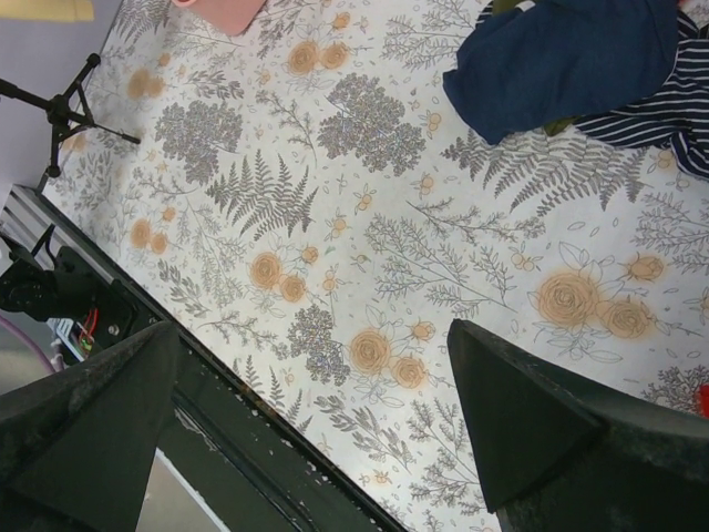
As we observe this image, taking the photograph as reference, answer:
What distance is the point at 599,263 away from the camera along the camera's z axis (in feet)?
1.23

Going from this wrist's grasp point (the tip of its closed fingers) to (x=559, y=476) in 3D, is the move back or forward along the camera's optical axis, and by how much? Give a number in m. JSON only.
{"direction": "back", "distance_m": 0.064}

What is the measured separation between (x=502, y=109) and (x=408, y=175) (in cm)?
10.3

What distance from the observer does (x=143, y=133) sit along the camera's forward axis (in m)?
0.63

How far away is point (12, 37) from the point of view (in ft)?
2.21

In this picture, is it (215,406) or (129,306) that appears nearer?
(215,406)

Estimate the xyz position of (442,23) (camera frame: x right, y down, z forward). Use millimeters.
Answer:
(81, -227, 458)

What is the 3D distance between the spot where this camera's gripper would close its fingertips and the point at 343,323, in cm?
31.6

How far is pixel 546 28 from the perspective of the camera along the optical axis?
0.36 meters

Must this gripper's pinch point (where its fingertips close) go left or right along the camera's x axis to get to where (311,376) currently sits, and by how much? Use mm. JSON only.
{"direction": "left", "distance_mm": 30}

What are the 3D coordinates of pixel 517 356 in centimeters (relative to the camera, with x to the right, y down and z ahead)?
(3.7, 2.0, 11.1)

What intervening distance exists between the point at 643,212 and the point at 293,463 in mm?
372

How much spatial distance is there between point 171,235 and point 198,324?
0.403 feet

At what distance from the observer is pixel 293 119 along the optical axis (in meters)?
0.52

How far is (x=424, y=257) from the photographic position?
1.430ft

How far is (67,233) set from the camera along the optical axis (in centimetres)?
68.2

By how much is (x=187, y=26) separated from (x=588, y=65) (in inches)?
19.80

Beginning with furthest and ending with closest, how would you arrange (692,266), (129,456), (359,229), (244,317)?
(244,317) → (359,229) → (692,266) → (129,456)

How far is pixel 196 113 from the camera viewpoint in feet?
1.94

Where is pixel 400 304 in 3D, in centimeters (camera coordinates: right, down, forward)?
(4.0, 3.5, 44.0)

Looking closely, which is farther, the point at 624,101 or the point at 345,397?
the point at 345,397

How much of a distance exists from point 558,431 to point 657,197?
1.129 ft

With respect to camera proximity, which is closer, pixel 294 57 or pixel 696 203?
pixel 696 203

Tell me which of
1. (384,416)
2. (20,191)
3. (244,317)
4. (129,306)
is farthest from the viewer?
(20,191)

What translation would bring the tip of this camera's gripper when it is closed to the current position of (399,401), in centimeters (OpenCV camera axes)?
(5.2, 10.1, 28.0)

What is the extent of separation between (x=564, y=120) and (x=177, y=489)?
0.53 metres

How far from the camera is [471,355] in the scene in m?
0.13
